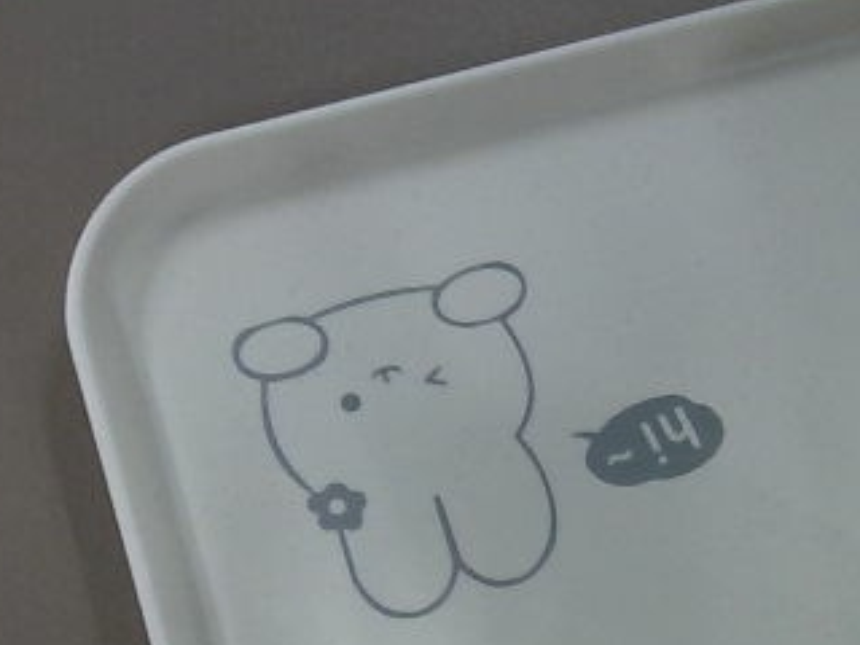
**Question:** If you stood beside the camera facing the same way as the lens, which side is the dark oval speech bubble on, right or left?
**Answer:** right

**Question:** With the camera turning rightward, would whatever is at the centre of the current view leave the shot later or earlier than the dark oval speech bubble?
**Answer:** earlier

